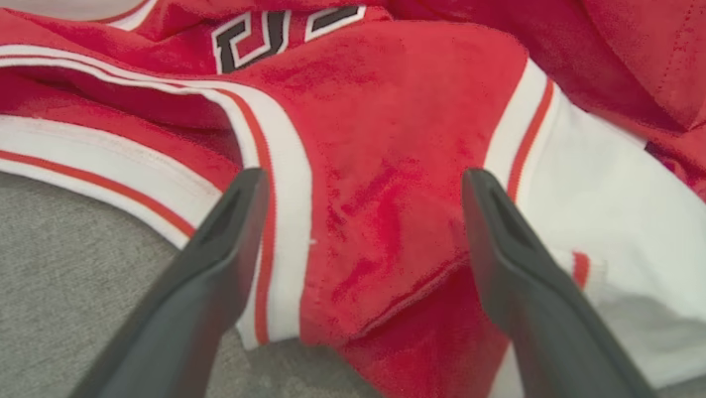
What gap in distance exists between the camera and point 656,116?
18.5 centimetres

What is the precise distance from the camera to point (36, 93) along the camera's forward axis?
0.585ft

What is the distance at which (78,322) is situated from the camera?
14.9 cm

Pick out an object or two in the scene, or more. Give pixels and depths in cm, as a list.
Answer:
- garment (410, 83): 14.5 cm

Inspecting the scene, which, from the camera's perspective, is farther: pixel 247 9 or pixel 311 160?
pixel 247 9

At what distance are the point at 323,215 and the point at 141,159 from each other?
0.266 feet

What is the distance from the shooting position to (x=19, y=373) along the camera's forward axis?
5.52 inches

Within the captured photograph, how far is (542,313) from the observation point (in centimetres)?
7.2

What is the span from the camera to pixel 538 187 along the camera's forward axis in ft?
0.486

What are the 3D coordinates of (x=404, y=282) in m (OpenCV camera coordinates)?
(0.012, 0.020, 0.117)

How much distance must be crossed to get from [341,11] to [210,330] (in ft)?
0.398

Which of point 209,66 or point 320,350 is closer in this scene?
point 320,350

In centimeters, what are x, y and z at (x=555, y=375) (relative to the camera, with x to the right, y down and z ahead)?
(2.7, 2.3, 6.6)

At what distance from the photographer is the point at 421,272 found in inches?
4.56

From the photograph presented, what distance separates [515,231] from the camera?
8.7cm

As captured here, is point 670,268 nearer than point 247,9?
Yes

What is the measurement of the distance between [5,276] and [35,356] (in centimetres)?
3.0

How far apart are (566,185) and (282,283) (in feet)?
0.306
